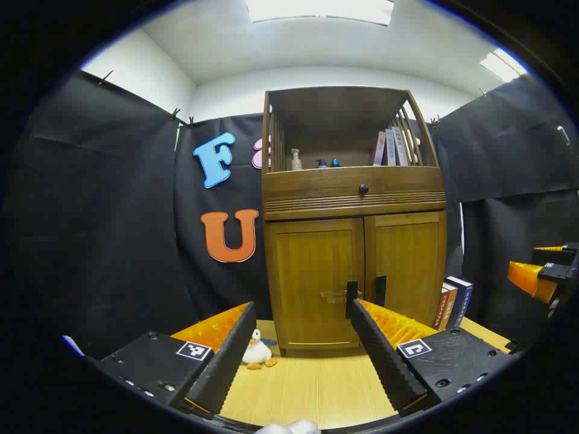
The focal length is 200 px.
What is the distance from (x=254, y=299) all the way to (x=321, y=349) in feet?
1.57

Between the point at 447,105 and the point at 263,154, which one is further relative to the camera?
the point at 447,105

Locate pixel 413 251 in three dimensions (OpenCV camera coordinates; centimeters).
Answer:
(35.3, 11.1, 46.3)

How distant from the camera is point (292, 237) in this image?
1.717 feet

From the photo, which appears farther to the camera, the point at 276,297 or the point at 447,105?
the point at 447,105

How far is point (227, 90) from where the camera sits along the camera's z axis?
1.33 m

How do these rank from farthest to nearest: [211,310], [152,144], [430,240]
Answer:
[211,310] → [152,144] → [430,240]

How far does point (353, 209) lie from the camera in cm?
50.0

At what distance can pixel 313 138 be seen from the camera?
87.2cm

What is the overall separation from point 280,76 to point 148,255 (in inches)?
70.63

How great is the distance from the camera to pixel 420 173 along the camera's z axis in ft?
1.52

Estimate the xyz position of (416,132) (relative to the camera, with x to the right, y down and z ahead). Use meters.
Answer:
(0.825, -0.650, 0.960)

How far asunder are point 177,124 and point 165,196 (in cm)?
53.7

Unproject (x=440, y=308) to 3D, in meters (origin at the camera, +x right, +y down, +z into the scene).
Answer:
(0.487, 0.346, 0.417)

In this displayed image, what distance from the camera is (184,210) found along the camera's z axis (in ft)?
3.10

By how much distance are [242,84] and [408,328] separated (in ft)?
6.51

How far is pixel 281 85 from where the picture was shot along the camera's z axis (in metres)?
1.26

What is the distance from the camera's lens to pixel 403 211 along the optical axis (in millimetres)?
478

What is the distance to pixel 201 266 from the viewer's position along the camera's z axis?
93.9cm

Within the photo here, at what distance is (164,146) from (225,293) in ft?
3.23

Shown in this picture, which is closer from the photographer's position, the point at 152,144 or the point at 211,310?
the point at 152,144

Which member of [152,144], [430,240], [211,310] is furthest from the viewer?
[211,310]

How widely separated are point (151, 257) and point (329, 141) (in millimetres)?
1058
